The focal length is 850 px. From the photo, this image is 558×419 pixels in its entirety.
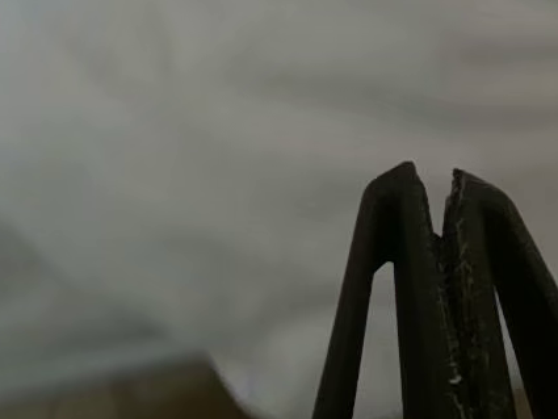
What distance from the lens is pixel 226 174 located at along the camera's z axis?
0.961 feet

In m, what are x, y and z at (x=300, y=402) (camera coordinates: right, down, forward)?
(0.010, 0.085, 0.374)

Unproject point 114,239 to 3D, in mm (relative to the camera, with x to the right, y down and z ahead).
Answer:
(-58, 11, 316)

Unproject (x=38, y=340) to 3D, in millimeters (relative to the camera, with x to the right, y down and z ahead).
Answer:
(-129, 72, 477)

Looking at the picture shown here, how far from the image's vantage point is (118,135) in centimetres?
29.3

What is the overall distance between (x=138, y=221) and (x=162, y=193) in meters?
0.016

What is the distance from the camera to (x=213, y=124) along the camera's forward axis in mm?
285

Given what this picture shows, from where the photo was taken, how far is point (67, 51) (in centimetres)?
28.5

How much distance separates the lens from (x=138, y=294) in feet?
1.093

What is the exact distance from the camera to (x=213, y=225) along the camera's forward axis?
0.305 metres

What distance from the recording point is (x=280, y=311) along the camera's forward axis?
0.327 meters

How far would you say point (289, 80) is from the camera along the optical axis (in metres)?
0.274

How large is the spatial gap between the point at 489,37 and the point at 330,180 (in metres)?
0.071

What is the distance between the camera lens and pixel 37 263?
1.296 ft

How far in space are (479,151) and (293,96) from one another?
6.6 cm
